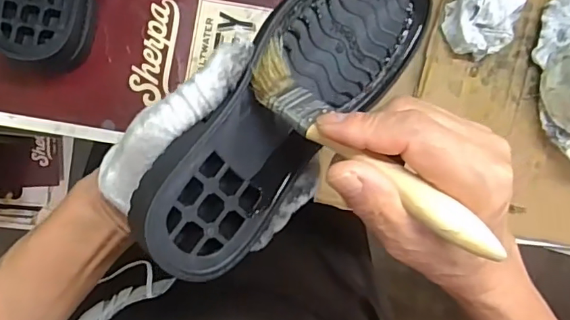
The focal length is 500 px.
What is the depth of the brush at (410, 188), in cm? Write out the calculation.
Edge pixels: (264, 46), (498, 260)
Physical size across the line of sight ≈ 14.3 cm
Size in the image = √((498 - 264)² + (260 - 46)²) = 317 px
Depth = focal length × physical size / size in the image = 500 × 14.3 / 317 = 22.6 cm
